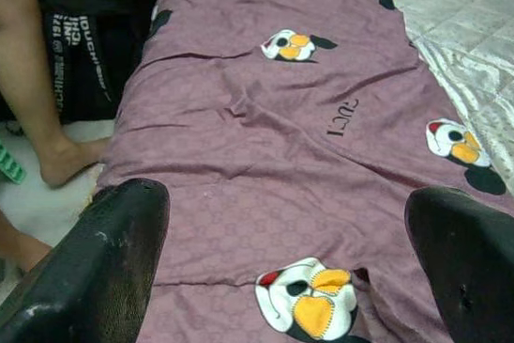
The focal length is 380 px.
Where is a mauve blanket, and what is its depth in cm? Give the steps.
Position in the image: (289, 116)
Endpoints: (99, 178), (498, 177)
Size in the image = √((498 − 99)² + (178 − 177)²) = 399 px
True size ≈ 50.1 cm
Distance from the camera = focal length × true size / size in the image = 380 × 50.1 / 399 = 47.7 cm
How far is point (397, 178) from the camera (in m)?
0.453
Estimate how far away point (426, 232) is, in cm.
9.0
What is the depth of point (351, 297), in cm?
35.1
